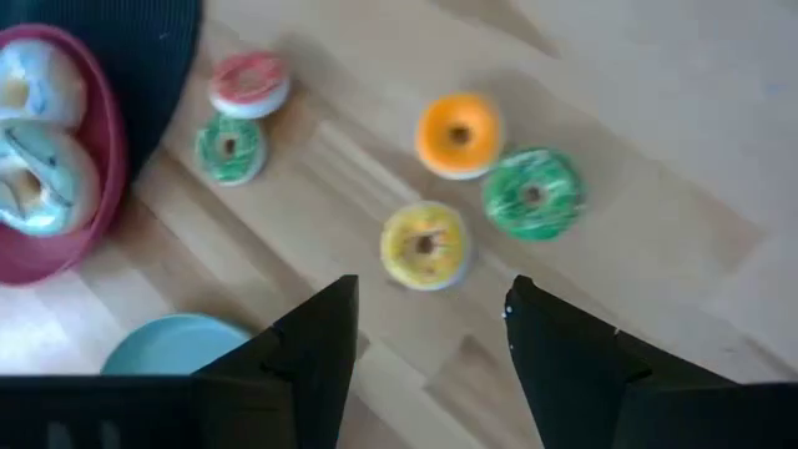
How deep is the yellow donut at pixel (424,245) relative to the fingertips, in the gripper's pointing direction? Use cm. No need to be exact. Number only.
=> 11
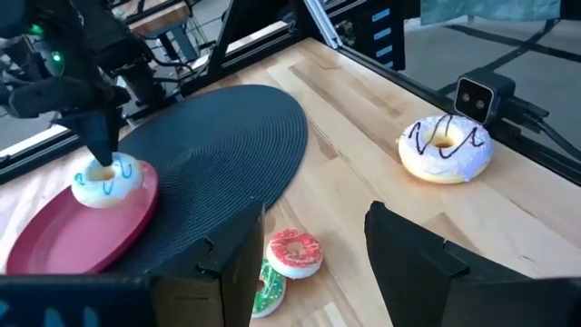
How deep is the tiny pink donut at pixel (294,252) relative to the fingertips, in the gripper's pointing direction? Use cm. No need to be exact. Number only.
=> 12
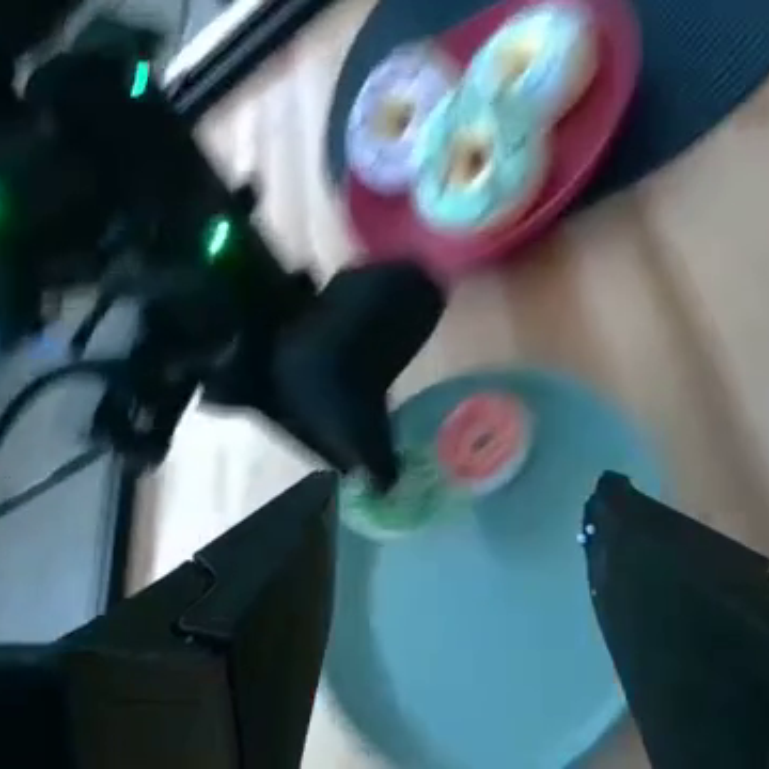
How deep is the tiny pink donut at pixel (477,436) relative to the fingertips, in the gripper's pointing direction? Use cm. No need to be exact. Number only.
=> 21
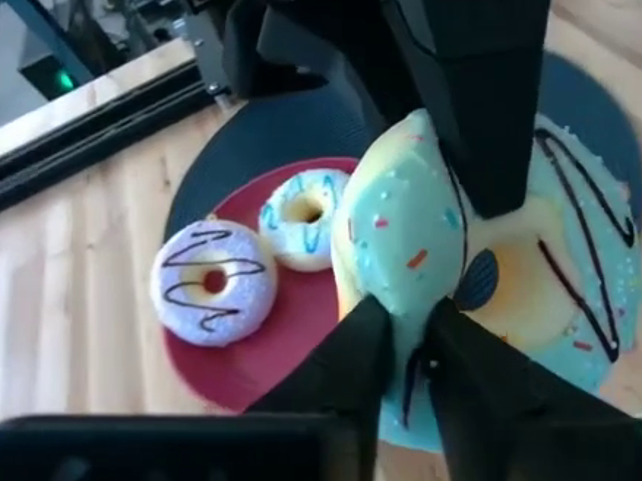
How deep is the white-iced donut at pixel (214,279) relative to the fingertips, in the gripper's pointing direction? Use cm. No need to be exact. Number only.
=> 19
